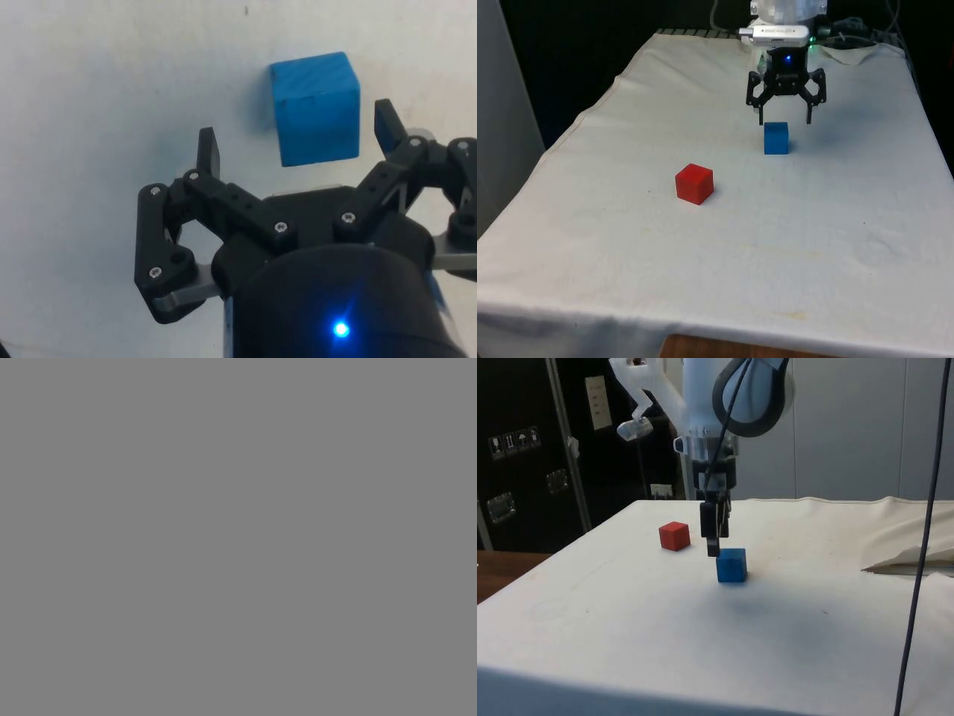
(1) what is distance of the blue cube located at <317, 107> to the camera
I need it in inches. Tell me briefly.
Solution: Close to 10.3 inches.
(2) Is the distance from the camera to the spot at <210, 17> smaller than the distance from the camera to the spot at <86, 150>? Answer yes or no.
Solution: Yes.
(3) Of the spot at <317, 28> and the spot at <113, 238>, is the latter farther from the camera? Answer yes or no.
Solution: Yes.
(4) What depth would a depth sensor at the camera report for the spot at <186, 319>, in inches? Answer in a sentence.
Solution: The camera is 19.0 inches from the spot at <186, 319>.
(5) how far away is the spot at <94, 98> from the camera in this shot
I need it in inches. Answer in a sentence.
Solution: It's roughly 12.5 inches from the lens.
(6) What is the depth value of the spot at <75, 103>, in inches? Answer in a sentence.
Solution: It's roughly 12.6 inches from the lens.
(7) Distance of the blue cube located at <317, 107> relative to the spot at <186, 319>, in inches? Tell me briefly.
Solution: 12.1 inches
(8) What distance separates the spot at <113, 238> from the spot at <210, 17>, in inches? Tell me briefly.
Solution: 8.6 inches
